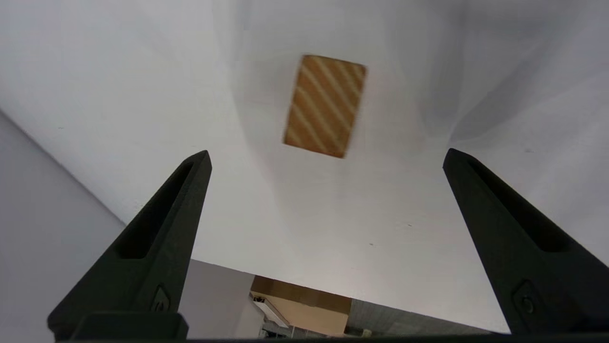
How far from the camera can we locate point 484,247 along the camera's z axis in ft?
0.312

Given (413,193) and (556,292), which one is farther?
(413,193)

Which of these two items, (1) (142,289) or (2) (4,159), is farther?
(2) (4,159)

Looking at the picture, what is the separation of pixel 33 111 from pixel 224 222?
0.495 feet

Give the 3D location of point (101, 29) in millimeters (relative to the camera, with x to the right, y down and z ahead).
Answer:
(-91, -64, 134)

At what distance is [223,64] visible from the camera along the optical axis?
0.431 ft

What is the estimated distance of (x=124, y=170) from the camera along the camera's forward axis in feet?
0.767

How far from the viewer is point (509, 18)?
9.0cm

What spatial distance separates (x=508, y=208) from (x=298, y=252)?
20.4 centimetres

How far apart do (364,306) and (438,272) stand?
2488mm

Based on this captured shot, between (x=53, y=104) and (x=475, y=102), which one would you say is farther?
(x=53, y=104)

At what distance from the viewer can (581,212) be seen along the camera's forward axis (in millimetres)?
144

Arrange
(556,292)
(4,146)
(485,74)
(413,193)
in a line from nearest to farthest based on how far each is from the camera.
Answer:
(556,292), (485,74), (413,193), (4,146)

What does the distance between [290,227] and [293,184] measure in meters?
0.059

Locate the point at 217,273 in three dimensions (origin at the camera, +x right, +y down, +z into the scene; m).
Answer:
(-0.171, 0.183, 0.572)

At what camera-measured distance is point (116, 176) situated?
245 mm

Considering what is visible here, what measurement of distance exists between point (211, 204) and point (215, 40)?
14.7 centimetres

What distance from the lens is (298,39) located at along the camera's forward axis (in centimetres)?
11.3

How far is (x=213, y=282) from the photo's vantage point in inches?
22.07

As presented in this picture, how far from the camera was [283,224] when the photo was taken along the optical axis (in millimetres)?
235

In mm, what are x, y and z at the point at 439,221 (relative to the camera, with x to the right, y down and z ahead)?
(77, 27, 180)

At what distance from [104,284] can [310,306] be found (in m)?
0.920

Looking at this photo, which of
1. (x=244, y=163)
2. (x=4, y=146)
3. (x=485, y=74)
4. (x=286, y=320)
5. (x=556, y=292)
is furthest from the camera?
(x=286, y=320)
